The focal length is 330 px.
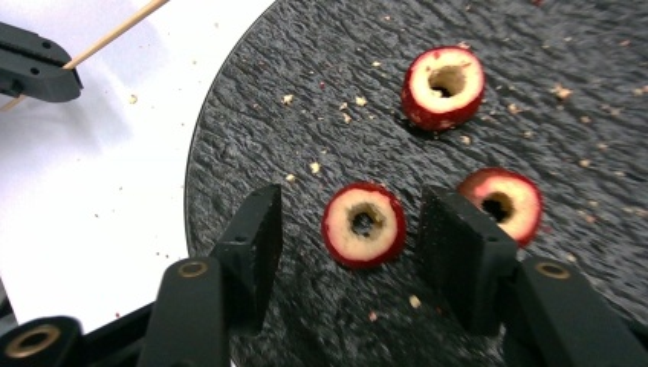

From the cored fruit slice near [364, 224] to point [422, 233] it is 0.8 inches.
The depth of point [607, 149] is 4.6 inches.
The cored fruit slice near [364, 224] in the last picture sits 4.8 inches from the camera.
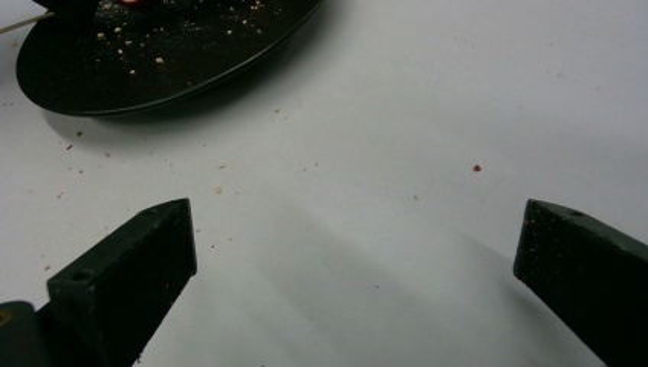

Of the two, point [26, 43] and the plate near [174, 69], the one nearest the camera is the plate near [174, 69].
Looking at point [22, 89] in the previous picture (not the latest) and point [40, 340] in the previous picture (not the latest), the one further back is point [22, 89] in the previous picture (not the latest).
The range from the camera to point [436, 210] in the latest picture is 4.8 inches.
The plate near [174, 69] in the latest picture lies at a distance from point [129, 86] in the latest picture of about 1.0 inches.
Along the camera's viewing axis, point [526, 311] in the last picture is 3.9 inches out.
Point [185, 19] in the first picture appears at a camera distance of 7.5 inches.
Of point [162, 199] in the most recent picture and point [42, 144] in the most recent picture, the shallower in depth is point [162, 199] in the most recent picture.
